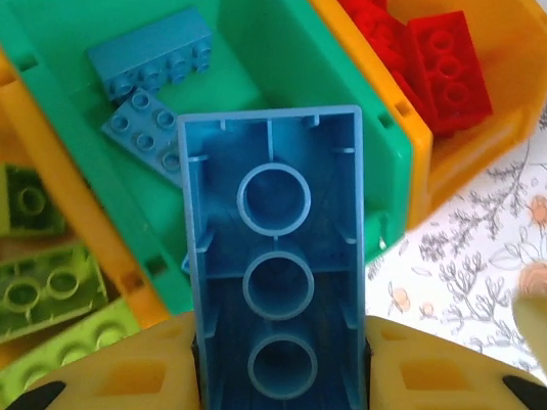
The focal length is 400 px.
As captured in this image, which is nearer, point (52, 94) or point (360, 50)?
point (52, 94)

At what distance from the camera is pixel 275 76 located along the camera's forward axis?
21.5 cm

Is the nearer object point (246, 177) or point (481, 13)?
point (246, 177)

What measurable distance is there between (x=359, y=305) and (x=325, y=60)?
0.129 metres

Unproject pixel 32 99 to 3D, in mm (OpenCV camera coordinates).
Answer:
(-88, -39, 144)

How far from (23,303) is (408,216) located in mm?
185

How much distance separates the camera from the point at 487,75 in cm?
24.3

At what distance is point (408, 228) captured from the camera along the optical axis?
213mm

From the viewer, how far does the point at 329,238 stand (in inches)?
3.33

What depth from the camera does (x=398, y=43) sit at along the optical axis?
0.775 ft

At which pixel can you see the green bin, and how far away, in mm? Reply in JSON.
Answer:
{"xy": [252, 5], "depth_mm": 196}

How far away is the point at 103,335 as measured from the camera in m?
0.178

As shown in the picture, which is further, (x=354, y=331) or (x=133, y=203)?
(x=133, y=203)

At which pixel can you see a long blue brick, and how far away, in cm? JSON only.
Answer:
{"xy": [275, 271], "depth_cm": 8.4}

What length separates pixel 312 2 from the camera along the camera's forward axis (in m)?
0.176

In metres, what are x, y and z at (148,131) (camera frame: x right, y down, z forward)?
(-0.064, -0.038, 0.203)

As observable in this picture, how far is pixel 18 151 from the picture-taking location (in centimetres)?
20.8

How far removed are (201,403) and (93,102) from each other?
0.182 metres

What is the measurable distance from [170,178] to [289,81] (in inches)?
3.14
